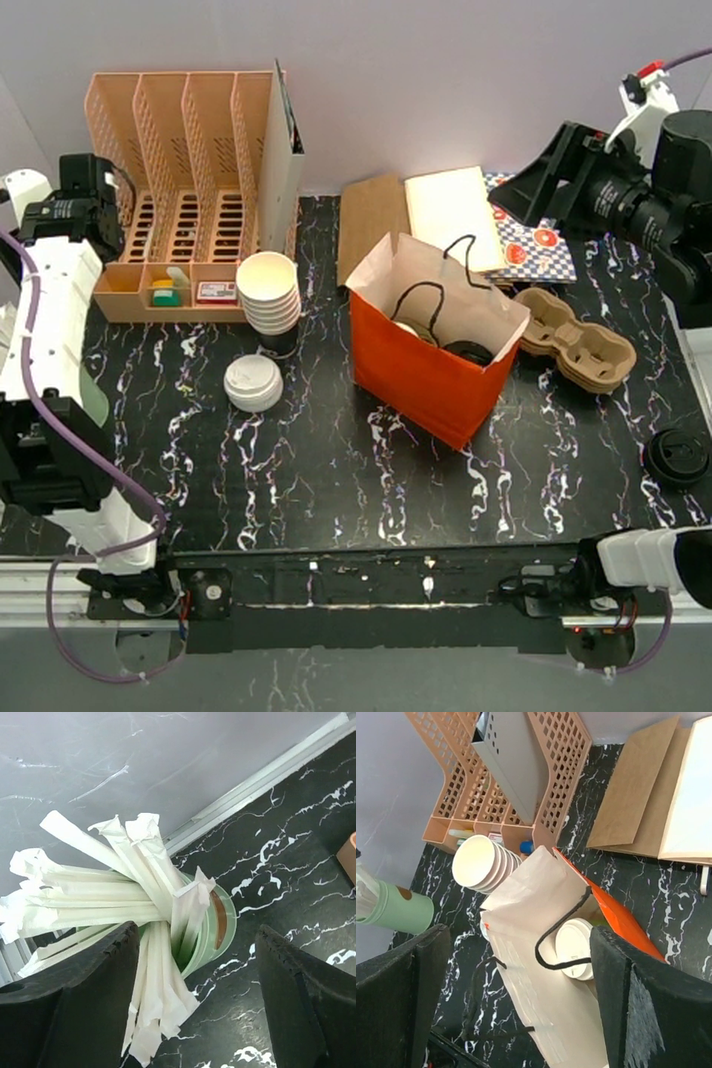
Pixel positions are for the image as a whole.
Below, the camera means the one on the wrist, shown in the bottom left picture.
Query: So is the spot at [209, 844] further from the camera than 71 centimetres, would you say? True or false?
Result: false
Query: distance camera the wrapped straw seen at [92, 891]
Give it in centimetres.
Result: The depth is 21.6 centimetres.
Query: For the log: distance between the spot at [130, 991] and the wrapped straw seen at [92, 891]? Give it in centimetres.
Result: Close to 9.9 centimetres.
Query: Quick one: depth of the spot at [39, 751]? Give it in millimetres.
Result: The camera is 221 millimetres from the spot at [39, 751].
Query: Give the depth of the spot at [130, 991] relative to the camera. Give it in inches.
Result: Estimated at 5.3 inches.
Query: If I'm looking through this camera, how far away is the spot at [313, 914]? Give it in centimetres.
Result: Depth: 34.9 centimetres.
